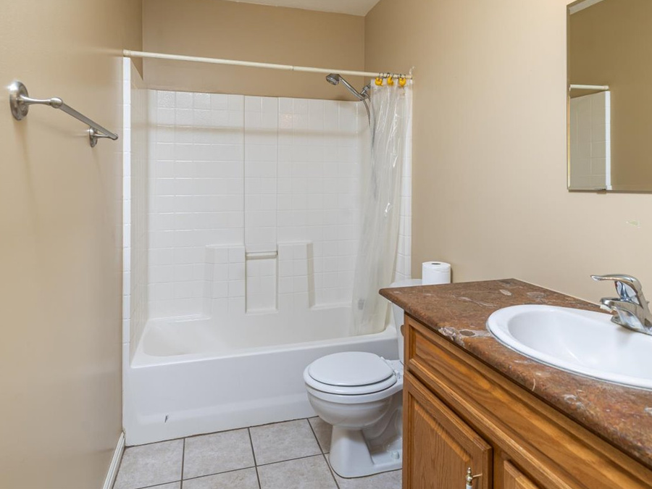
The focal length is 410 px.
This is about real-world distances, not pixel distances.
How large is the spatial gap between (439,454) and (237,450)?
1191 millimetres

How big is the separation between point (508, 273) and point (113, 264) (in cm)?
166

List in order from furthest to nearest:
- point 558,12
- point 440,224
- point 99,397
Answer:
point 440,224 > point 99,397 > point 558,12

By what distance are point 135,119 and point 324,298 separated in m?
1.66

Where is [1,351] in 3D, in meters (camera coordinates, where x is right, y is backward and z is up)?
(-0.66, -0.83, -0.22)

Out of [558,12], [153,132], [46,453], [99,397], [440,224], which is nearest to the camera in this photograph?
[46,453]

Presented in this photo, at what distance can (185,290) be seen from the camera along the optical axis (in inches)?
105

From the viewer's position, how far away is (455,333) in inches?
37.0

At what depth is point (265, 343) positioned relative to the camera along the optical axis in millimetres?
2777

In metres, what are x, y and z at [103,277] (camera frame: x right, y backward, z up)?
(-0.90, -1.65, -0.13)

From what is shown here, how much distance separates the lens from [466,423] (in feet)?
3.13

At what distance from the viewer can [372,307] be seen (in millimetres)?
2390

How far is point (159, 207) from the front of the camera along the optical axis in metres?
2.59

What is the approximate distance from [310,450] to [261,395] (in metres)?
0.37

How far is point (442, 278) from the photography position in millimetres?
1840

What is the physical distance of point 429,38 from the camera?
203 centimetres

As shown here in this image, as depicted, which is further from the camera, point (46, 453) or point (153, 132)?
point (153, 132)

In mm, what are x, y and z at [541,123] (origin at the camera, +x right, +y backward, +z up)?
(726, -1359, 407)

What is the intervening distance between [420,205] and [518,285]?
869 mm

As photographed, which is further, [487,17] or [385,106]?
[385,106]

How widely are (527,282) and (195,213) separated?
2.01 m

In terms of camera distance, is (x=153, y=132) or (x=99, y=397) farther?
(x=153, y=132)

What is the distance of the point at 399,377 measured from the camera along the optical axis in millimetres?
1770
